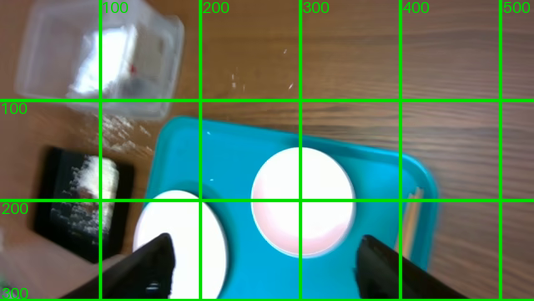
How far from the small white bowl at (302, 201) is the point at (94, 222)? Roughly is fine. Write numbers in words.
forty-one centimetres
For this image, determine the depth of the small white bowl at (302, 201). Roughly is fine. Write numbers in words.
thirty-two centimetres
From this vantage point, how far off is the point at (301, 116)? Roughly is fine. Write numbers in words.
thirty-six centimetres
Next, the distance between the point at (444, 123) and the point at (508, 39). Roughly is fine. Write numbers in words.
ten centimetres
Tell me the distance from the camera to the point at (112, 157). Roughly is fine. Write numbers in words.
fifty-three centimetres
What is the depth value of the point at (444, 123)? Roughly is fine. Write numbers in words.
twenty-nine centimetres
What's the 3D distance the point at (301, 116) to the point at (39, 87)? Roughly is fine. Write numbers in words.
fifty-six centimetres
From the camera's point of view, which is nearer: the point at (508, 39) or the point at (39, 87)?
the point at (508, 39)
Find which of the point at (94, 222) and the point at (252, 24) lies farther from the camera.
the point at (94, 222)
